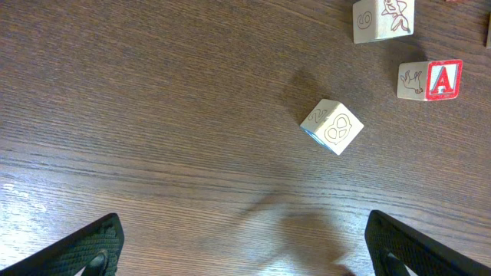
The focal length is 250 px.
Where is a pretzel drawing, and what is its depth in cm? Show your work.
Location: (338, 129)
Edge pixels: (328, 141), (348, 118)
Span in pixels = √((348 - 328)² + (141 - 118)²) = 30 px
Physical span ≈ 2.3 cm
Distance from the camera = focal length × physical span / span in pixels = 250 × 2.3 / 30 = 19.2 cm
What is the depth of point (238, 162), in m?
0.216
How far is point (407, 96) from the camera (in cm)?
21.1
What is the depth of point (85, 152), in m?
0.195
